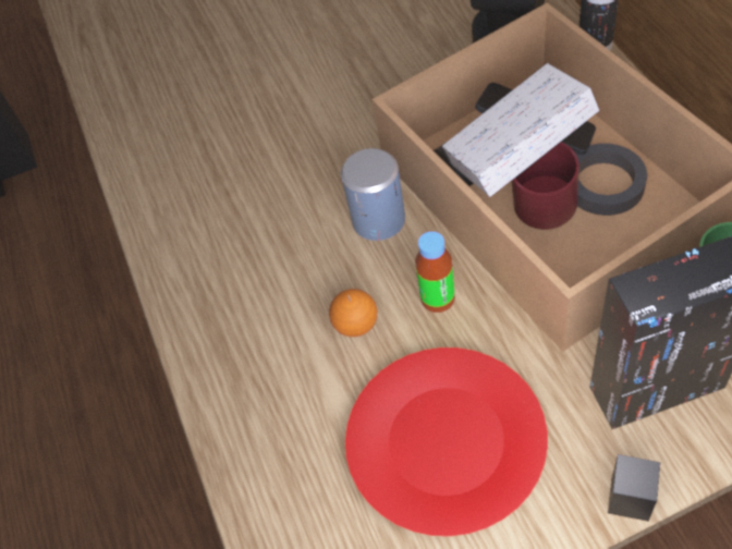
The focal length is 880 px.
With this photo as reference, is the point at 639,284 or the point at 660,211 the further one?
the point at 660,211

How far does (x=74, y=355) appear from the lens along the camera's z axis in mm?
1943

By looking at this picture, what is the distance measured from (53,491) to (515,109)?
1228 millimetres

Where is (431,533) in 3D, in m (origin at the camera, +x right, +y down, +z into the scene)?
(0.071, 0.277, 0.936)

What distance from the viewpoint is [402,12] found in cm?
144.5

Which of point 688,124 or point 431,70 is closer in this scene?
point 688,124

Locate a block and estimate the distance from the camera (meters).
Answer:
(634, 488), 0.884 meters

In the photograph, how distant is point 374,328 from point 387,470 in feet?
0.63

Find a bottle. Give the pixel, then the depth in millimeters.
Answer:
(435, 273), 1039 millimeters

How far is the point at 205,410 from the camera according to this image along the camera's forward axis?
1.07 m

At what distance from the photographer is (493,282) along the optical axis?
1123mm

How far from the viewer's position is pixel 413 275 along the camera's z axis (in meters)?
1.15

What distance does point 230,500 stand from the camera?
3.295 feet

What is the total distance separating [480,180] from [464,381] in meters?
0.24

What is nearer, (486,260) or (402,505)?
(402,505)

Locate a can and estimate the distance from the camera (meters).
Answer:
[374, 194], 1.101 meters

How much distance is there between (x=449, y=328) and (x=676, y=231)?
0.30 metres

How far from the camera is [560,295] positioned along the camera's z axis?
3.187 feet

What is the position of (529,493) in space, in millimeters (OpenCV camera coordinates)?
(178, 239, 945)

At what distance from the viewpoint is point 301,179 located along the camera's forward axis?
1.27 m
